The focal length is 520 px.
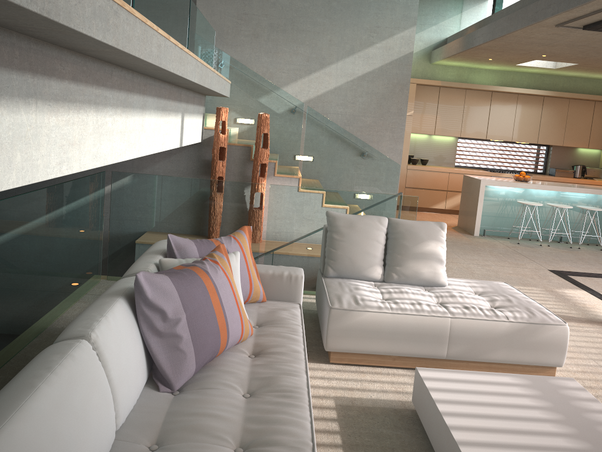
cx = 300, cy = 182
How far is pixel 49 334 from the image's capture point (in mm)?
3458

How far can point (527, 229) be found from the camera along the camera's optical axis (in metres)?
8.45

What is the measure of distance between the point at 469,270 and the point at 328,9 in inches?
169

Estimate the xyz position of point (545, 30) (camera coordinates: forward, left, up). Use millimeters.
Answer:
(6540, -3083, 1905)

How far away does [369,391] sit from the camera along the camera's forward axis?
3082 mm

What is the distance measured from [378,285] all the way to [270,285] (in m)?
0.99

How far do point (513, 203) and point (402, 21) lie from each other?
11.2 feet

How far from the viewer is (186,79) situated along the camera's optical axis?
3.73m

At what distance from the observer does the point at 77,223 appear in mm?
3959

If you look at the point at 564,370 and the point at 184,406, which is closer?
the point at 184,406

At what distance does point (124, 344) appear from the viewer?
6.56ft

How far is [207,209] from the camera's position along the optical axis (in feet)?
15.1

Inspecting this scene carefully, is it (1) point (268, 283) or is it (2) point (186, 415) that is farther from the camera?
(1) point (268, 283)

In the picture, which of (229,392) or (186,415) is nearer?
(186,415)

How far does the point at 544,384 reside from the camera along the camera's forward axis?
2.82 meters

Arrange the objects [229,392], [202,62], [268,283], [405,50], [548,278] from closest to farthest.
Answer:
1. [229,392]
2. [268,283]
3. [202,62]
4. [548,278]
5. [405,50]

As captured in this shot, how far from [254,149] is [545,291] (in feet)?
12.2

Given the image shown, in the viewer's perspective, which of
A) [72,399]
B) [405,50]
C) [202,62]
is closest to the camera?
[72,399]

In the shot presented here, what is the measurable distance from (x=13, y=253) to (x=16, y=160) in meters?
1.31

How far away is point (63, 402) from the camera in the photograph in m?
1.47

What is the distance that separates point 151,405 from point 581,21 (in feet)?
19.8

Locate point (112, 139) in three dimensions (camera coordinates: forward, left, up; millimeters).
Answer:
(3048, 1105, 249)

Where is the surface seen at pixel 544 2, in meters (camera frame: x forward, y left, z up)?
(5.96, -2.79, 2.06)
